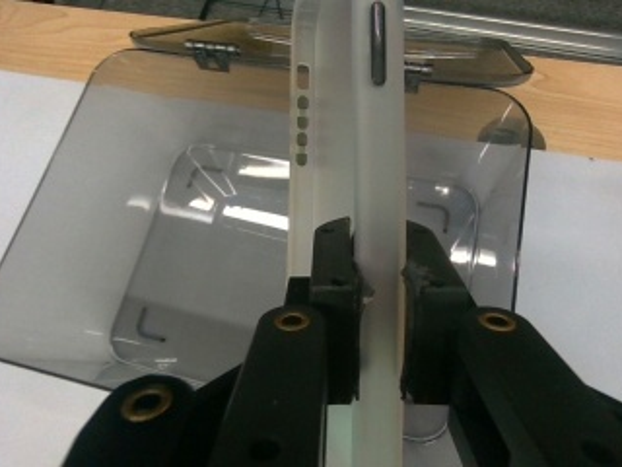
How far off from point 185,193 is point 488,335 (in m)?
0.279

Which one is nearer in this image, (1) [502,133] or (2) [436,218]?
(1) [502,133]

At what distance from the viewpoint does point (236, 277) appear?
0.287 meters

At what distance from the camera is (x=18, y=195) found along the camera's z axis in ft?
1.105

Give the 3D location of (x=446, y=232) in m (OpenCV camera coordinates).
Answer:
(0.089, -0.001, 0.276)

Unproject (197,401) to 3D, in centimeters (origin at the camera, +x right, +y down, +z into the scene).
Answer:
(-1.6, 2.4, 6.1)

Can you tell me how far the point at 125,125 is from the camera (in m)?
0.265

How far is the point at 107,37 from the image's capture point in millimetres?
393

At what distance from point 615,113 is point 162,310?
14.12 inches

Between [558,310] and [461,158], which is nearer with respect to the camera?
[558,310]

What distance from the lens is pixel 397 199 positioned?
0.271 ft

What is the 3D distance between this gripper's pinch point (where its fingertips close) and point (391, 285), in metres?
0.029

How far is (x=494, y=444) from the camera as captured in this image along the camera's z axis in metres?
0.060

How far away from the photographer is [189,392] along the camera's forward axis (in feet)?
0.198

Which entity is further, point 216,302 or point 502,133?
point 216,302

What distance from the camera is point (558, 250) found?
0.859ft

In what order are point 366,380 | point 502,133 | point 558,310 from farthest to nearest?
1. point 558,310
2. point 502,133
3. point 366,380

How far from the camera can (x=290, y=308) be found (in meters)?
0.076

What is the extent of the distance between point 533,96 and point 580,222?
11.4cm

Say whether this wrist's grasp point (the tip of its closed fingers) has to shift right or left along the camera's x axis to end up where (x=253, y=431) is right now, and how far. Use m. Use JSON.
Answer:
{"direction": "left", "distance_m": 0.020}

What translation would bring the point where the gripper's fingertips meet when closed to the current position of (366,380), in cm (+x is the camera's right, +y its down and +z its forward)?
(-0.2, 2.2, -2.9)

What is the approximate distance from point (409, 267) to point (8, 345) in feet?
0.656

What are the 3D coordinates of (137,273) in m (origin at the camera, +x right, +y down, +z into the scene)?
(-0.121, 0.028, 0.299)

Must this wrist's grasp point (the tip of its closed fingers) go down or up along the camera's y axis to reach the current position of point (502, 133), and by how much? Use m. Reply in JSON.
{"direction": "up", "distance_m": 0.058}

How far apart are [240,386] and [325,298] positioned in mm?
24

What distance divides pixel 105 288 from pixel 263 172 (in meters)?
0.131

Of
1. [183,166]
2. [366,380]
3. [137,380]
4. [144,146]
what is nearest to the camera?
[137,380]
